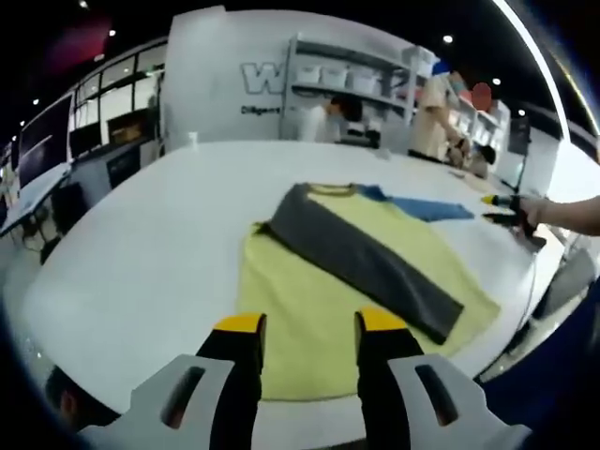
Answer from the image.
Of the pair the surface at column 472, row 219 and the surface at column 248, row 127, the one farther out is the surface at column 248, row 127.
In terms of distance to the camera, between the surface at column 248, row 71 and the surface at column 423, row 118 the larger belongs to the surface at column 248, row 71.
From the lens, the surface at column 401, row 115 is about 256 cm away.
